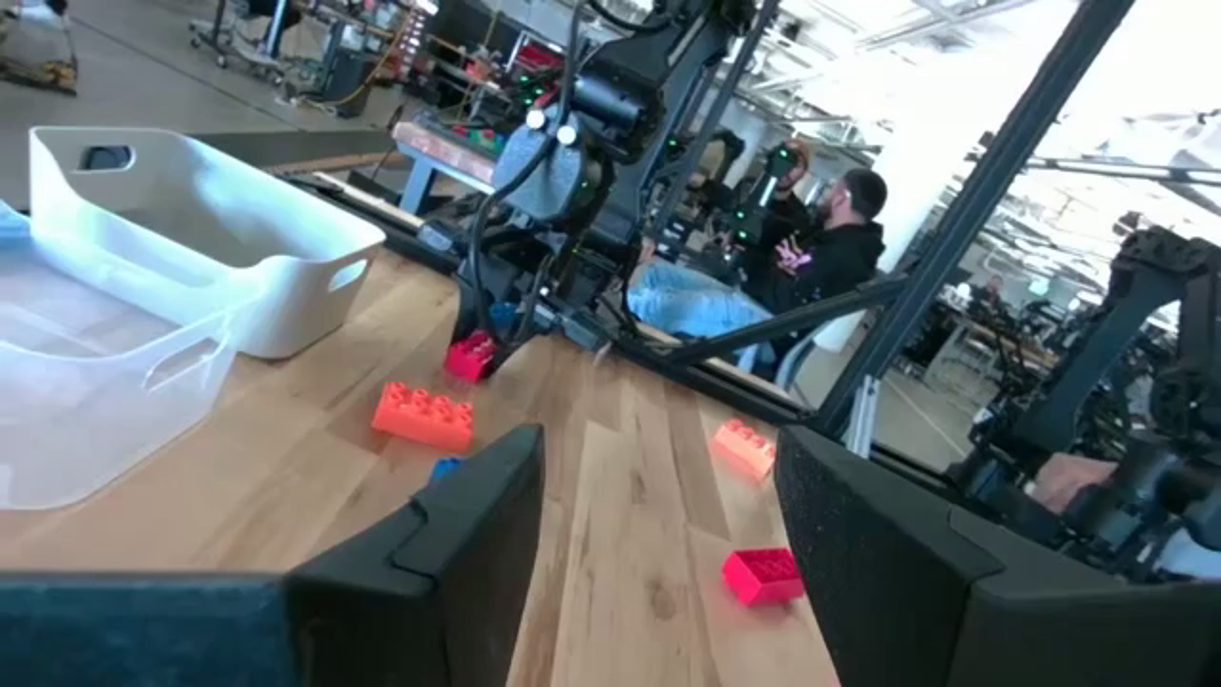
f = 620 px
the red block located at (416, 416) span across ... 0.033 m
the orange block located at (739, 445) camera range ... 0.641 m
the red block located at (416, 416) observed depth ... 0.413 m
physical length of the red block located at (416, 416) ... 0.064 m
